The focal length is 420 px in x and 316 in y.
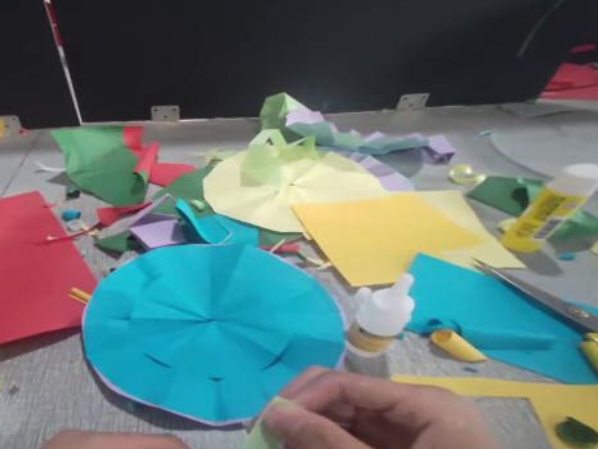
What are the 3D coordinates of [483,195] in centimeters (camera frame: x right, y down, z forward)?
(19.7, -4.2, 57.4)

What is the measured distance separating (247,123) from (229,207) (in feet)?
1.070

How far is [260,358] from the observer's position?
0.299m

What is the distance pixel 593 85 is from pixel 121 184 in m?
0.961

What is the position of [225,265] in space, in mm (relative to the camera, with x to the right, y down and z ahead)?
(-64, 47, 363)

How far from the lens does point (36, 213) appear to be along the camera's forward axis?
425 mm

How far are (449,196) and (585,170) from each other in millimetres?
140

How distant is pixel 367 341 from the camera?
0.311m

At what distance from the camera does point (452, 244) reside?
473 millimetres

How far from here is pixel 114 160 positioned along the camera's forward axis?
0.539m

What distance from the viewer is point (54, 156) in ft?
1.829

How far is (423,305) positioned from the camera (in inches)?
15.13

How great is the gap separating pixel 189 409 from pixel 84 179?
1.286 feet

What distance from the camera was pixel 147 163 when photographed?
0.511m

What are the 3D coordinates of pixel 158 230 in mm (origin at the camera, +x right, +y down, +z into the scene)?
(-141, 7, 406)

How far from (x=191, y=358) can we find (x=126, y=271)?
0.367 ft

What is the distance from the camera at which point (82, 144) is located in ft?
1.684

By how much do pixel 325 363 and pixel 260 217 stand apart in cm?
21.5
